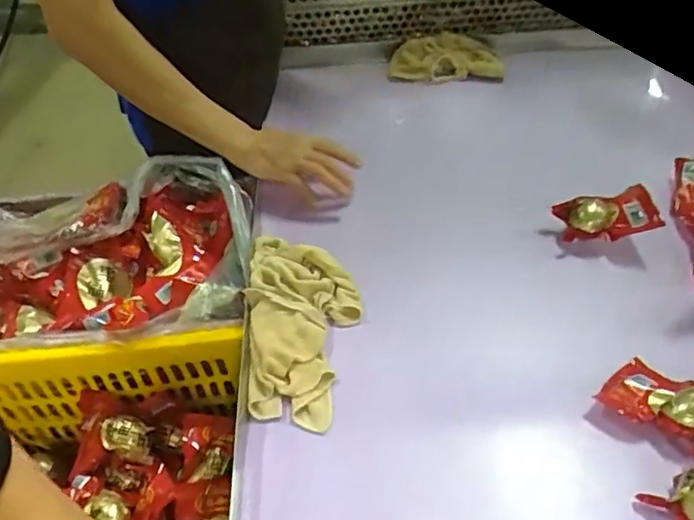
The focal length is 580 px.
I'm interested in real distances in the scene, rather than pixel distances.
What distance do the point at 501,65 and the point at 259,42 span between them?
407 millimetres

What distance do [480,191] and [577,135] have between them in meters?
0.252

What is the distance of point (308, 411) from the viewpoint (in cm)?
55.7

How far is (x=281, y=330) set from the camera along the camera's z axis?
1.993 ft

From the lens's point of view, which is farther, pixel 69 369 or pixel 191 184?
pixel 191 184

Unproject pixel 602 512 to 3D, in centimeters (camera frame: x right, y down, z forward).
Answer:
(21.4, 21.2, 48.4)

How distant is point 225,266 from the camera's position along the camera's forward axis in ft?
2.361

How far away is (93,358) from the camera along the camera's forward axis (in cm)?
66.6

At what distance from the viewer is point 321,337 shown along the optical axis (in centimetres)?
60.8

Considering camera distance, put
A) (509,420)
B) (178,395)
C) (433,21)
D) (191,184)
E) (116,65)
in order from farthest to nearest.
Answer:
(433,21) > (191,184) > (178,395) > (116,65) > (509,420)

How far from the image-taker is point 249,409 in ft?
1.833

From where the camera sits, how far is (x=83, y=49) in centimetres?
64.8

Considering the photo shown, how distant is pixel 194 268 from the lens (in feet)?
2.353

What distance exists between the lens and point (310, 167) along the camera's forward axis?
74.4 centimetres

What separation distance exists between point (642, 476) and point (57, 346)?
0.610 m

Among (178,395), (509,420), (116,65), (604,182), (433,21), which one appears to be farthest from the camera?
(604,182)

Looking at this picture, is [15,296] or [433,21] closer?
[15,296]

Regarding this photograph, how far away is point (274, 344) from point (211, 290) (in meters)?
0.119

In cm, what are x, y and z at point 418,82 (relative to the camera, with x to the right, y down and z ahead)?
(12.1, -29.8, 97.1)

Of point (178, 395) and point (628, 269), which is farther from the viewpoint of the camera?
point (178, 395)

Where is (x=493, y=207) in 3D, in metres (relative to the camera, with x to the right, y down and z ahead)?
(0.345, -0.123, 1.360)

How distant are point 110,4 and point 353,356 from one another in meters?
0.464

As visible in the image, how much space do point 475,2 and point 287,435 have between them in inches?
27.46
